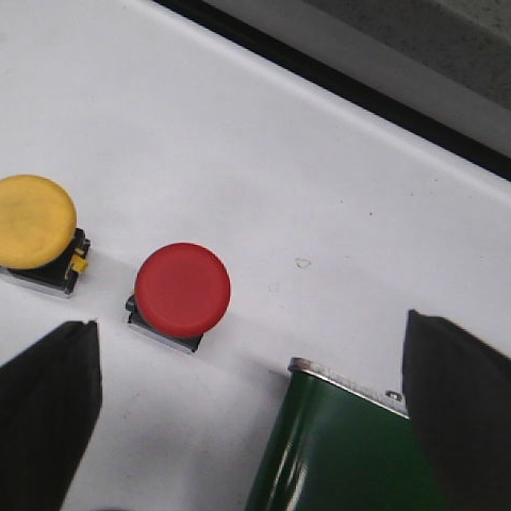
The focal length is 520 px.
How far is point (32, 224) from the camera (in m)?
0.203
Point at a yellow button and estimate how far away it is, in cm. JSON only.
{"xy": [23, 218], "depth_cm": 20.3}
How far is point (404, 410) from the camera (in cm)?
21.4
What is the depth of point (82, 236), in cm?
24.5
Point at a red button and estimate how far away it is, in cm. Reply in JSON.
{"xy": [182, 286], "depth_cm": 20.8}
